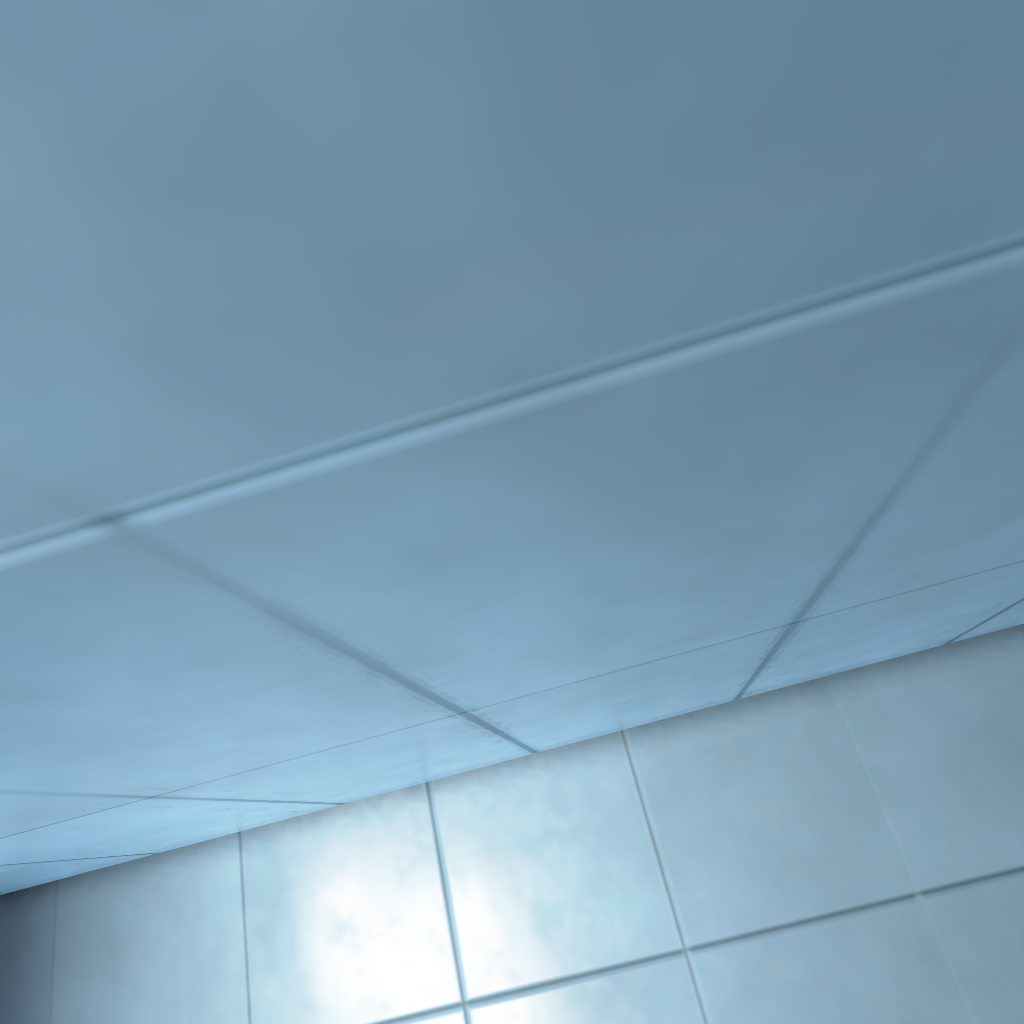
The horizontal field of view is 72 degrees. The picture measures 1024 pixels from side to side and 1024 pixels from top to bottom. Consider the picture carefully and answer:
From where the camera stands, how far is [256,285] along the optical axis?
14.7cm

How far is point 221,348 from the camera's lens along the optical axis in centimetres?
16.1

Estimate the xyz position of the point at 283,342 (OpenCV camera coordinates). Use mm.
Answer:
(-54, -40, 164)

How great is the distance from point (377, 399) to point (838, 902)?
0.986 metres

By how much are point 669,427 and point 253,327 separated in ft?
0.466

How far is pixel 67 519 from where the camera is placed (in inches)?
8.20

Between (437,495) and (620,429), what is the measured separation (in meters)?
0.068

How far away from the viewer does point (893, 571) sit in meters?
0.513

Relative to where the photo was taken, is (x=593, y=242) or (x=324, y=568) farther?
(x=324, y=568)

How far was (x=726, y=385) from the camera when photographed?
8.90 inches

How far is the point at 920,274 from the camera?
197 mm

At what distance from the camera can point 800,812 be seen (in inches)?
36.83

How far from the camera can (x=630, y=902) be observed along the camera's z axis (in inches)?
36.60

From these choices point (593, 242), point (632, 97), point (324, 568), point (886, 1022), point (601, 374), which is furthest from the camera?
point (886, 1022)

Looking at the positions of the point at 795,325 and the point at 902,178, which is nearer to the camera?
the point at 902,178

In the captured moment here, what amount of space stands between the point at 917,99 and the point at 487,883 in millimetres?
1028

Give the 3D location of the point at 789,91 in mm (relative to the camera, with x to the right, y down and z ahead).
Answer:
(54, -81, 135)

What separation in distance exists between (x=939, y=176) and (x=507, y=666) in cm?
40.2

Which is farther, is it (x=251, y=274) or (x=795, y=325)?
(x=795, y=325)

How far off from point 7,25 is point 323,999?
1138mm

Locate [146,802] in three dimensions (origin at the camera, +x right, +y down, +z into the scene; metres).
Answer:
(-0.345, 0.274, 0.658)

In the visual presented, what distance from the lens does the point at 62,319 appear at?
0.470ft

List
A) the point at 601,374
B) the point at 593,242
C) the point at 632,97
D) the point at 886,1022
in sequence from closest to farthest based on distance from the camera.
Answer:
the point at 632,97
the point at 593,242
the point at 601,374
the point at 886,1022
